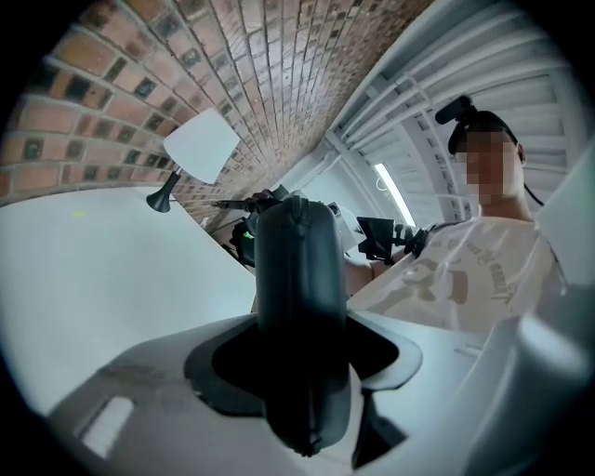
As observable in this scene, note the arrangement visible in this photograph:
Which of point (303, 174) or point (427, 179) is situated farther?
point (303, 174)

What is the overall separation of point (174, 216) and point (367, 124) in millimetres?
2153

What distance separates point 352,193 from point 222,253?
298.9 cm

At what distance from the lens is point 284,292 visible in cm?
7.8

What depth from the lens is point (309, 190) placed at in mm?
2839

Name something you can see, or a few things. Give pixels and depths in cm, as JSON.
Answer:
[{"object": "case", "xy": [295, 269], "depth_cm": 7.9}, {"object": "lamp", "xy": [200, 149], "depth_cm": 28.9}]

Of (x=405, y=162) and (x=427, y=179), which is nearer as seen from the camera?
(x=427, y=179)

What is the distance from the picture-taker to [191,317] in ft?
0.839

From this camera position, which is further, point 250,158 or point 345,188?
point 345,188

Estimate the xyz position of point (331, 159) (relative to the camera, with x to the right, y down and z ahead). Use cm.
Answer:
(56.8, -166.8, 252.6)

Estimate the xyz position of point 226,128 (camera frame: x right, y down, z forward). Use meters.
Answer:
(-0.216, -0.322, 0.301)

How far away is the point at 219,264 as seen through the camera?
0.474 metres

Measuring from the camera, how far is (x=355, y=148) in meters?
2.106

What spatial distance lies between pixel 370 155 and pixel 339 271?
10.323 feet

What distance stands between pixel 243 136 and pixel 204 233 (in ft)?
1.865

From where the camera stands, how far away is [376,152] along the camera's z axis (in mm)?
2183

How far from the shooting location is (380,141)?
1.882 m

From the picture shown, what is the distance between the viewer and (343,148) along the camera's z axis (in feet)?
7.341
